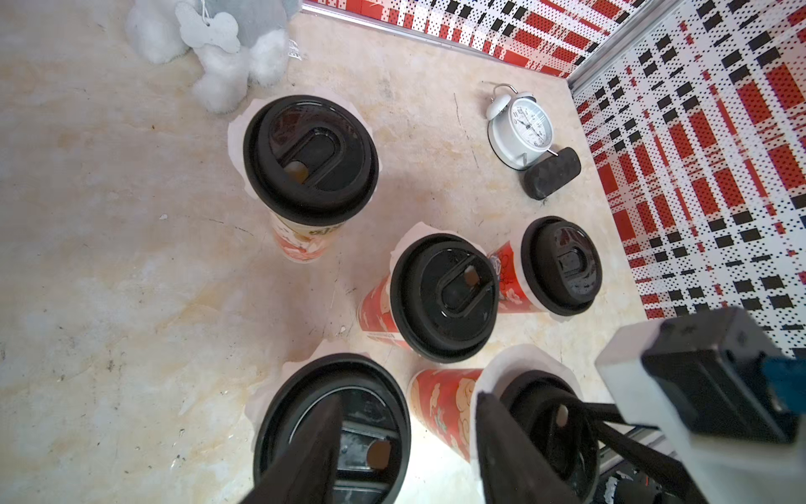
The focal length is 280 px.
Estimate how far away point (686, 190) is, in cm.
57.5
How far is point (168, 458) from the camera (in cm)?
25.3
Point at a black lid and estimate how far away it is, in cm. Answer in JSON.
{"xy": [309, 148], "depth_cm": 18.5}
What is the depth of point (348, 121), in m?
0.199
